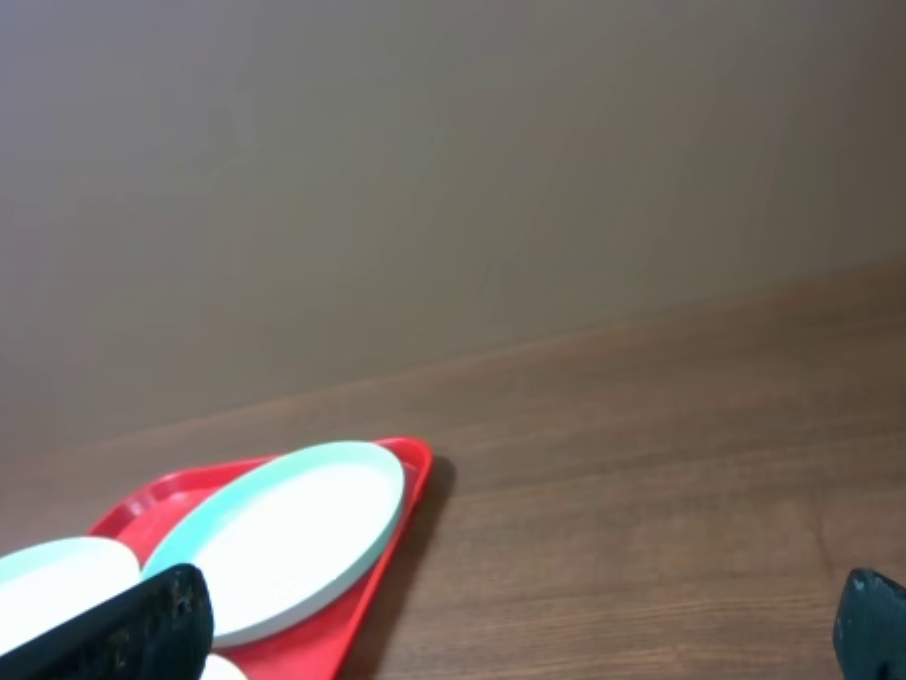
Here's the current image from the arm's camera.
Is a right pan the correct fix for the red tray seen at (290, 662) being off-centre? No.
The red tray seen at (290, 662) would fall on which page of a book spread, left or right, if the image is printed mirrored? Right.
